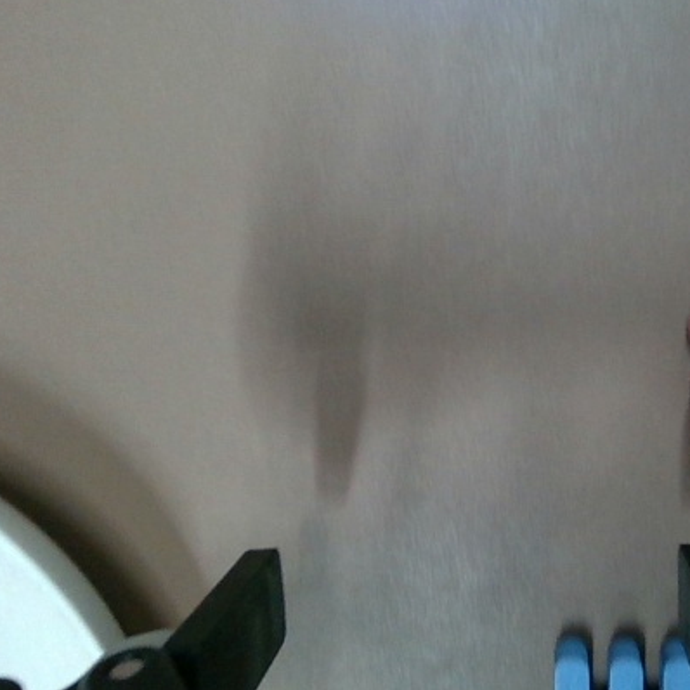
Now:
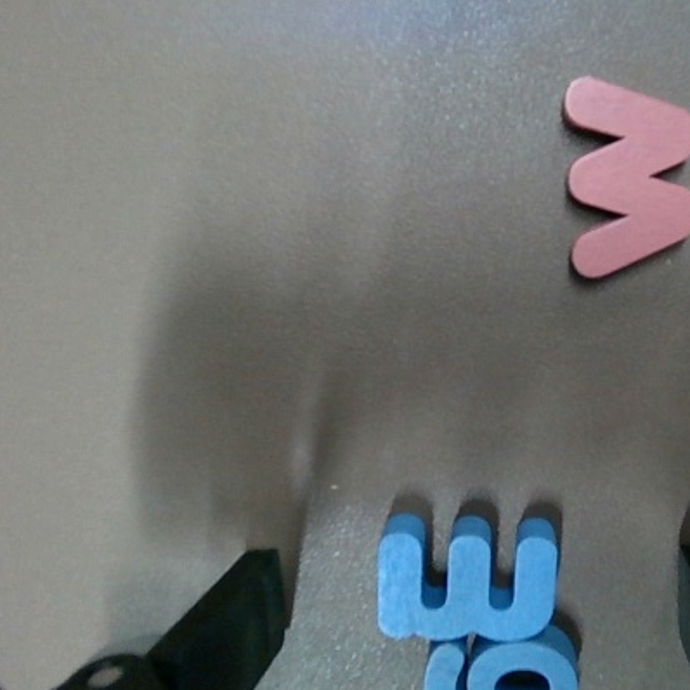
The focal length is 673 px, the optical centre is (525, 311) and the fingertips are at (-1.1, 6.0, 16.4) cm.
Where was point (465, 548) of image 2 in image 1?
[622, 671]
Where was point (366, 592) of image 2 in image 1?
out of view
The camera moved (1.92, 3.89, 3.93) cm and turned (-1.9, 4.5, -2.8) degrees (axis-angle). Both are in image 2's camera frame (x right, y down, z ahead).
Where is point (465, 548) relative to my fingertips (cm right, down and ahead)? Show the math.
Same point in image 1: (622, 671)
Lens distortion: small
Corrected for the turn = (622, 671) rotated by (1.9, -4.5, 2.8) degrees = (551, 643)
Disparity in y = 643 - 548 = 95 px
Pixels from centre = 643 - 311 = 332 px
Depth = (focal length * move down - pixels from centre * move ahead) / disparity = (673 * 3.89 - 332 * 3.93) / 95 = (2617.97 - 1304.76) / 95 = 1313.21 / 95 = 13.8 cm
Right of the camera = (x - centre x) * depth / focal length = (465 - 525) * 13.8 / 673 = -1.2 cm
Down from the camera = (y - centre y) * depth / focal length = (548 - 311) * 13.8 / 673 = 4.9 cm
Offset = (right, down, depth) - fingertips = (-1.2, 4.9, 13.8) - (-1.1, 6.0, 16.4) = (-0.1, -1.1, -2.6) cm
Would the fingertips close on that exact spot? maybe
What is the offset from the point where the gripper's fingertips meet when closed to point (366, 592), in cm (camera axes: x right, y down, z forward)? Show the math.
Same point in image 1: out of view, so can't triangulate
Depth ~ 14.4 cm
Right of the camera = (x - centre x) * depth / focal length = (366 - 525) * 14.4 / 673 = -3.4 cm
Down from the camera = (y - centre y) * depth / focal length = (592 - 311) * 14.4 / 673 = 6.0 cm
Offset = (right, down, depth) - fingertips = (-3.4, 6.0, 14.4) - (-1.1, 6.0, 16.4) = (-2.3, 0.0, -2.0) cm
Would the fingertips close on that exact spot? maybe
